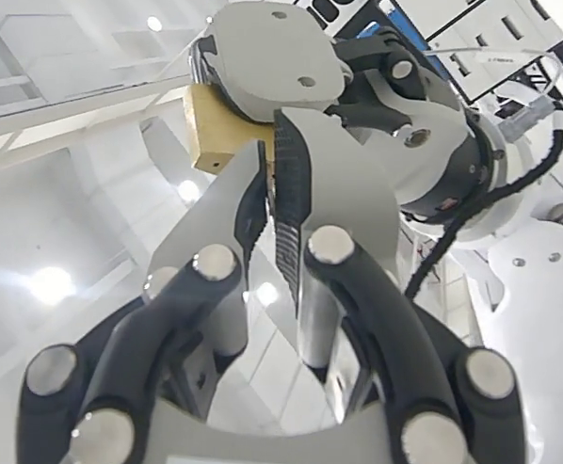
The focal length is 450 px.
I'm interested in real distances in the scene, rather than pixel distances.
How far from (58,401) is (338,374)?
0.050 m

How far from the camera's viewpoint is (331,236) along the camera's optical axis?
90 millimetres

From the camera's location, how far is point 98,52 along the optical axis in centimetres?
454.9

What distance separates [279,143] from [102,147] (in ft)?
14.903

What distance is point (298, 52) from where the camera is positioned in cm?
15.8

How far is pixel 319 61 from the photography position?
158 mm

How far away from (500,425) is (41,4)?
527.8cm

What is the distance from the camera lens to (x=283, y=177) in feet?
0.375

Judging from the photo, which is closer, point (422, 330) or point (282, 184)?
point (422, 330)

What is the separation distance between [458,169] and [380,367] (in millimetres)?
176

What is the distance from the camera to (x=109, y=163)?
4.256m

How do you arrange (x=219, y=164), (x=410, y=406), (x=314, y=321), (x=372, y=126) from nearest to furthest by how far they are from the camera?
(x=410, y=406) < (x=314, y=321) < (x=219, y=164) < (x=372, y=126)

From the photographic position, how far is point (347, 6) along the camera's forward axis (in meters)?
0.241

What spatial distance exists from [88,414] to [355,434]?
1.56 inches

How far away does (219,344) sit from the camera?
9.2 cm

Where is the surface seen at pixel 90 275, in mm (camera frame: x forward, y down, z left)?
(4060, 388, 1685)

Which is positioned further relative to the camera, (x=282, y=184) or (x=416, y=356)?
(x=282, y=184)

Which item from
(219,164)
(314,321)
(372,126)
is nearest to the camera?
(314,321)

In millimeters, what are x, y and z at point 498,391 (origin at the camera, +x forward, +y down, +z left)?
(77, 24, -34)

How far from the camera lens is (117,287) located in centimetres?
423.0

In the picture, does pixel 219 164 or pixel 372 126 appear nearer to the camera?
pixel 219 164

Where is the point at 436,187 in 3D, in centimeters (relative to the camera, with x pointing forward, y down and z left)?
(23.0, -2.3, -7.9)
